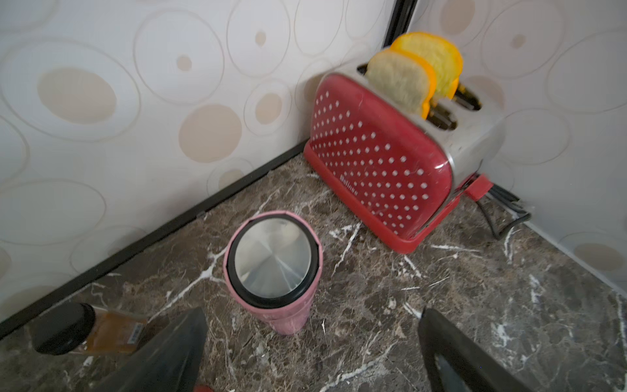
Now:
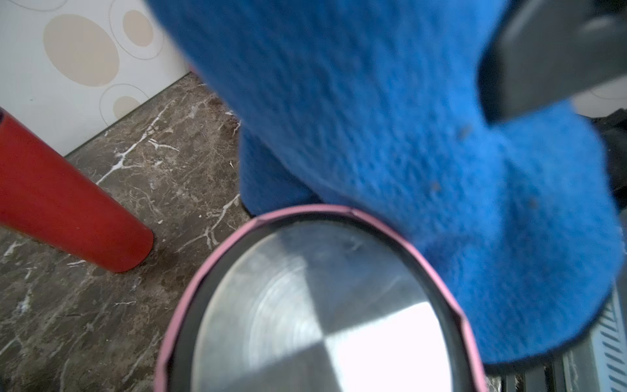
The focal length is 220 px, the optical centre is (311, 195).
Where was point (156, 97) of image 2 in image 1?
[262, 178]
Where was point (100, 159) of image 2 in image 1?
[192, 255]
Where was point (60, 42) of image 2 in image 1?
[194, 130]
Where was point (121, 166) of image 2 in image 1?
[210, 275]
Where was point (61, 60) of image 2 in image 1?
[189, 144]
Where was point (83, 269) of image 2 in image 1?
out of view
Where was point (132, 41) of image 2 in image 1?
[259, 121]
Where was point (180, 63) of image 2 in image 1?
[295, 136]
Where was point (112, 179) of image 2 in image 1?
[198, 292]
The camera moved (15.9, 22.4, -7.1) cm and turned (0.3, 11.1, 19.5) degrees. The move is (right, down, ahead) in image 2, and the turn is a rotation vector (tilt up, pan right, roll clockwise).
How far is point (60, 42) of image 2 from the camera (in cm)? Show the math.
Same point in image 1: (194, 130)
Lens distortion: small, but non-square pixels can throw off triangulation
Estimated depth ≈ 36.9 cm
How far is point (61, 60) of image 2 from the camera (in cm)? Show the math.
Same point in image 1: (189, 144)
Lens distortion: small, but non-square pixels can throw off triangulation
Estimated depth ≈ 37.7 cm
